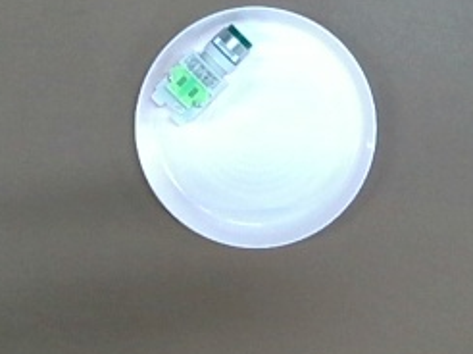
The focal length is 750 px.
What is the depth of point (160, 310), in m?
0.60
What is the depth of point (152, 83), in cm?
56.5
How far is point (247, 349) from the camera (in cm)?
60.3
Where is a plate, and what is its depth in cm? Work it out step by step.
Position in the image: (262, 172)
Endpoints: (255, 6), (255, 247)
Span in the image = 247 - 6 = 241 px
Physical span ≈ 18.4 cm
Depth = focal length × physical span / span in the image = 750 × 18.4 / 241 = 57.3 cm
